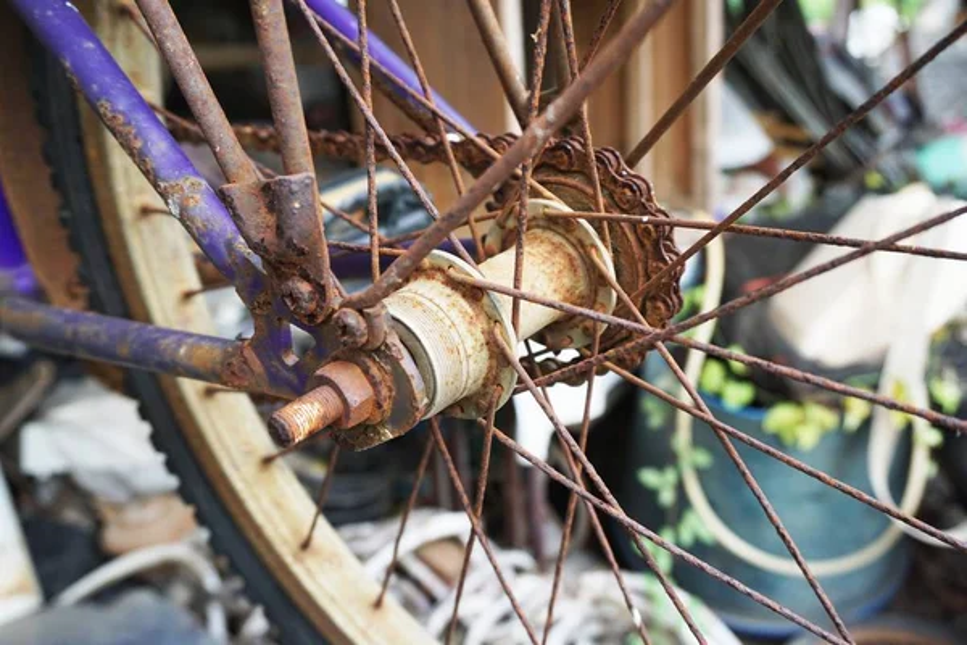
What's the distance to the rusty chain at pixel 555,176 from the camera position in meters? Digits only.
0.481
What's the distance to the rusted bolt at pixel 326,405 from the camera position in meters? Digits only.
0.388
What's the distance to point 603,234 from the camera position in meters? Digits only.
0.473
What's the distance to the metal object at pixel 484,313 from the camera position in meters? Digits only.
0.419
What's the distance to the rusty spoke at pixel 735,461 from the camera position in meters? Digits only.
0.449
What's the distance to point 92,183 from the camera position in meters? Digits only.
0.589
